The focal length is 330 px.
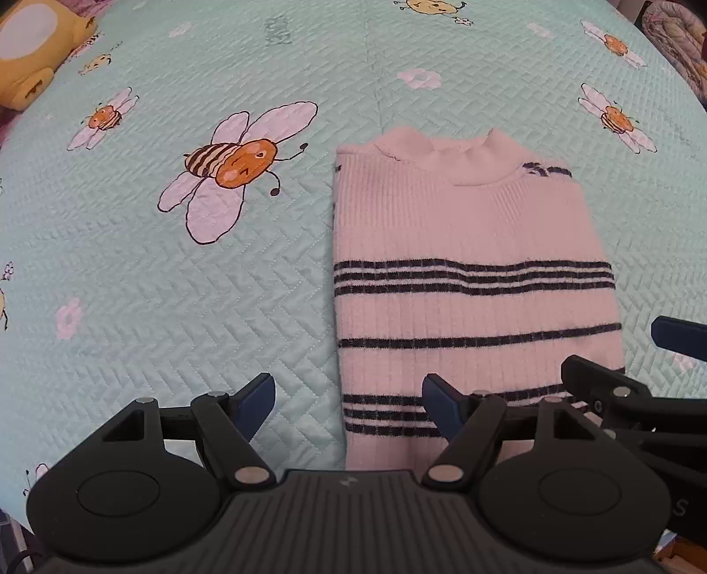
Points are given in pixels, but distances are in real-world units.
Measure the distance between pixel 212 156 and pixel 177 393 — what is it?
240 mm

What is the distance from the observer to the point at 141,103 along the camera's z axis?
1.155 feet

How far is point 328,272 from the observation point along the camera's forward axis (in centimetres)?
26.3

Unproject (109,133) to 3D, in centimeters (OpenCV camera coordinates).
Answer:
(-34.9, -24.4, 34.1)

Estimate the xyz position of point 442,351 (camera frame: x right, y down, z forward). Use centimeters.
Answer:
(5.6, 3.1, 18.9)

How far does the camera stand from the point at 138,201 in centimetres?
30.0

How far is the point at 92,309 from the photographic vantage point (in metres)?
0.27

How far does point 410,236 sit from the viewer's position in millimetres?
218

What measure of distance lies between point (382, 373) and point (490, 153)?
0.23 m

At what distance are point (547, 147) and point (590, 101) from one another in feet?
0.58

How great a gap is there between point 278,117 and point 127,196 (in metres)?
0.20

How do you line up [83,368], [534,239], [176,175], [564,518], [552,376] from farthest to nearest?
[176,175]
[83,368]
[534,239]
[552,376]
[564,518]

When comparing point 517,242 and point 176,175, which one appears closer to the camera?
point 517,242

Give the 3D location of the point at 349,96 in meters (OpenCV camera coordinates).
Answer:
(0.002, -0.229, 0.318)

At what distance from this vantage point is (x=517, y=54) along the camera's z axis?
0.34 meters

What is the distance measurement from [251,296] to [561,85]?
19.57 inches

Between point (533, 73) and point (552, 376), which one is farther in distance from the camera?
point (533, 73)

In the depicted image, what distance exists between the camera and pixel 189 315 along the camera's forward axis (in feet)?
0.86

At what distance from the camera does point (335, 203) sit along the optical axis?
0.24m

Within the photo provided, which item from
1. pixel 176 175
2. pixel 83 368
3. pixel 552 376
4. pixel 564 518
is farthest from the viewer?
pixel 176 175

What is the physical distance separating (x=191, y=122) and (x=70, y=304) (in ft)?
0.85

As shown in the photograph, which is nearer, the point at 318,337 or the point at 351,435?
the point at 351,435

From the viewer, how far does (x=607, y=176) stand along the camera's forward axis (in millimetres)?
278
